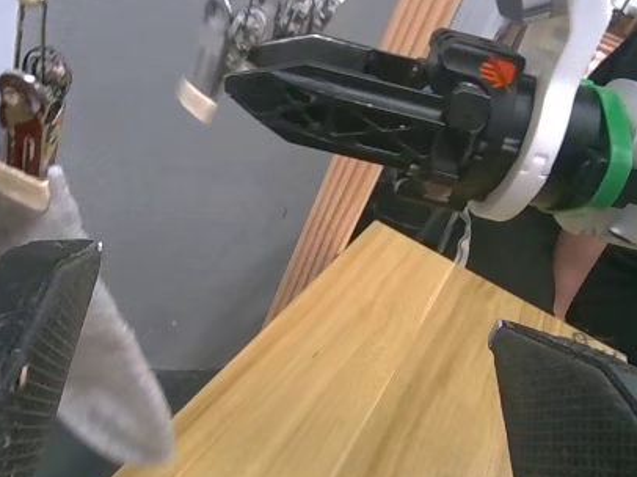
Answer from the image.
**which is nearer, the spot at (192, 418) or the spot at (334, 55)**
spot at (334, 55)

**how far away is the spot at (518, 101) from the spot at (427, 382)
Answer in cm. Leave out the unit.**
29.9

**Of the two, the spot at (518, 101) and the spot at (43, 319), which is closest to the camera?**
spot at (43, 319)

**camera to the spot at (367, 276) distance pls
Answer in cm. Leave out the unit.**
57.8

